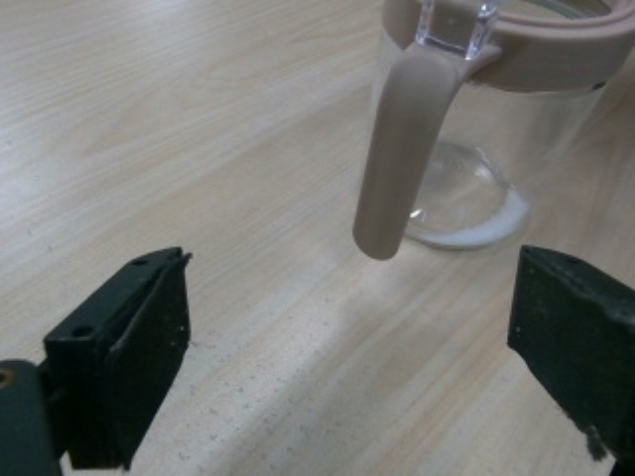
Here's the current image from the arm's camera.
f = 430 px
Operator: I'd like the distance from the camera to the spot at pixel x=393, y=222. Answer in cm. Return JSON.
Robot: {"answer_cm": 13}
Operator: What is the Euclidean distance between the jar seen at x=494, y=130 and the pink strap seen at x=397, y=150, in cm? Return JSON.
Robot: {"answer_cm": 4}
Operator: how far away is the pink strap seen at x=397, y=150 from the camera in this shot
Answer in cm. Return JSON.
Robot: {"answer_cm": 12}
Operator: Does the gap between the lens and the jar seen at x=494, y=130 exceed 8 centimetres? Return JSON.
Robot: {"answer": true}
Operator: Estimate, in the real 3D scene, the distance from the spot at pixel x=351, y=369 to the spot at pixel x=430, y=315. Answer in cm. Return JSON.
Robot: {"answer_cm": 4}
